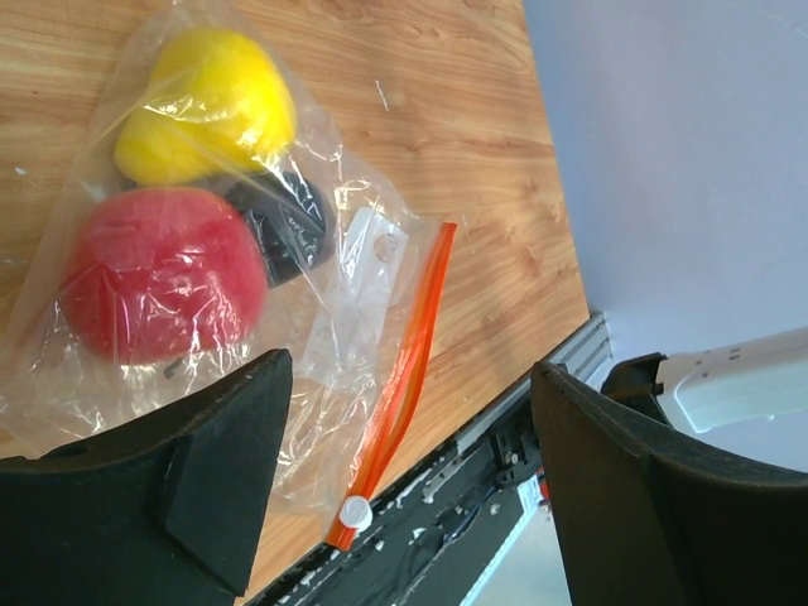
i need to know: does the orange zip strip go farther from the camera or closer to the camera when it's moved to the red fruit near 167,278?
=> Closer.
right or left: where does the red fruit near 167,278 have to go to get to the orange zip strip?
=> Right.
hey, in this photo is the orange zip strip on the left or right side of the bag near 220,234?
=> Right.
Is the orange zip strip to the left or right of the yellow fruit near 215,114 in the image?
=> Right.
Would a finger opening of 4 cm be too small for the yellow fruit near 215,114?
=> Yes.
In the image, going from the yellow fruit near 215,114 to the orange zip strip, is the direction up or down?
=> Down.
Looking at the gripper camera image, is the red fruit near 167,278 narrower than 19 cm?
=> Yes.
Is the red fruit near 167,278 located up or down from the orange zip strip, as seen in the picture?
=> Up.
